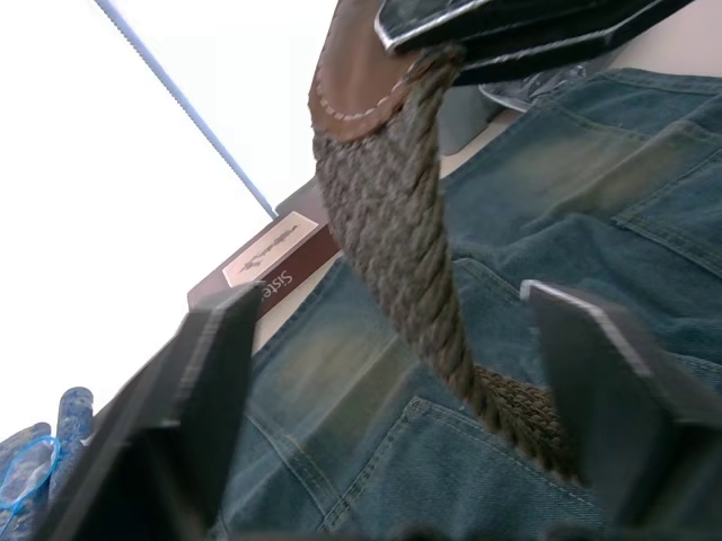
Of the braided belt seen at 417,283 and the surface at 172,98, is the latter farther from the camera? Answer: yes
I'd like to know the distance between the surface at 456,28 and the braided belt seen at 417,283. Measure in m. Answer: 0.046 meters
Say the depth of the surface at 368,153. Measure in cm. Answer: 8.9 centimeters
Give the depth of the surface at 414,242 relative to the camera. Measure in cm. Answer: 8.7 centimeters
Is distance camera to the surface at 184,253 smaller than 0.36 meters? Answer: no
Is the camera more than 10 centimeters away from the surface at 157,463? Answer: no
